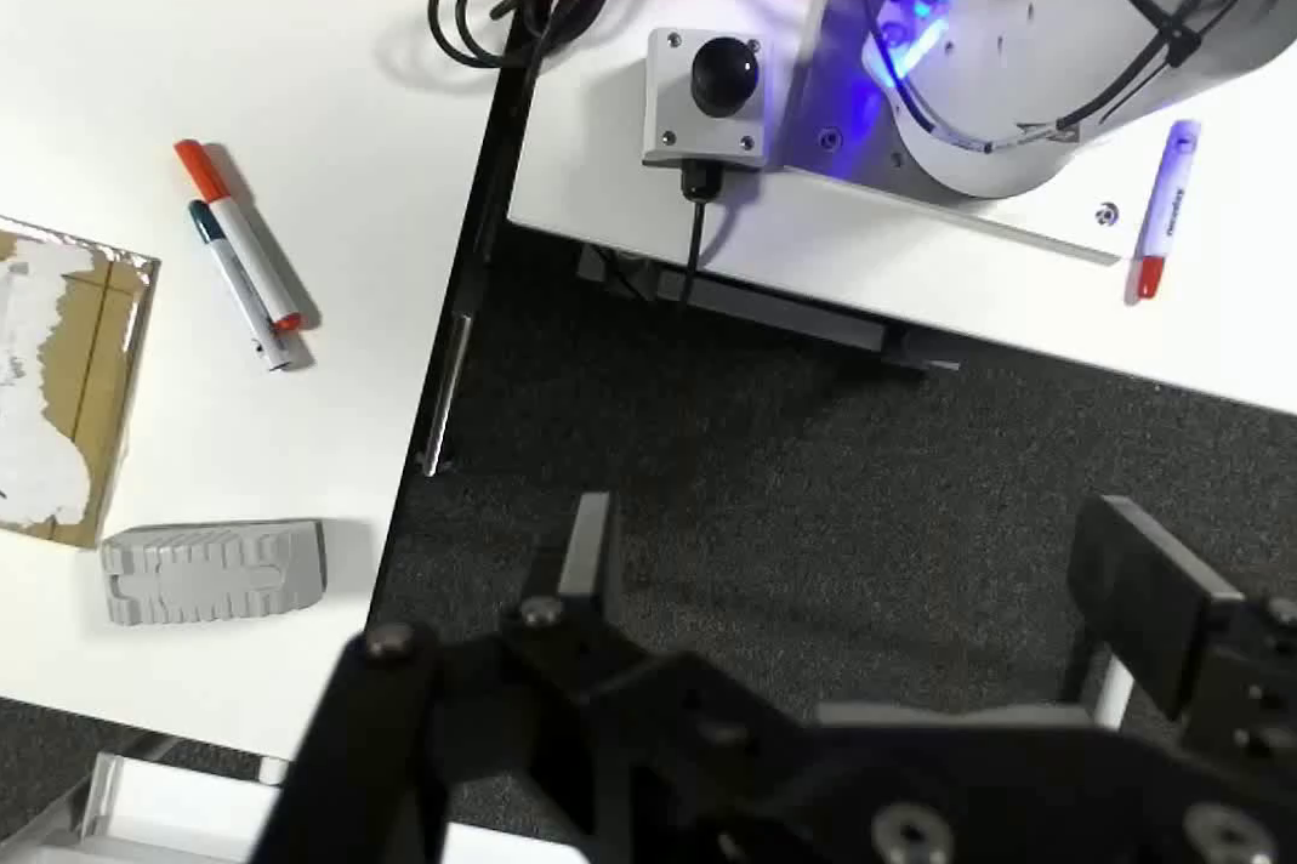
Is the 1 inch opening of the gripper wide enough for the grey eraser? No
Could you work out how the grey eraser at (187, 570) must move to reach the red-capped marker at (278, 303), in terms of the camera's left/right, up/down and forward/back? Right by 1.9 inches / up by 7.0 inches / forward by 0.9 inches
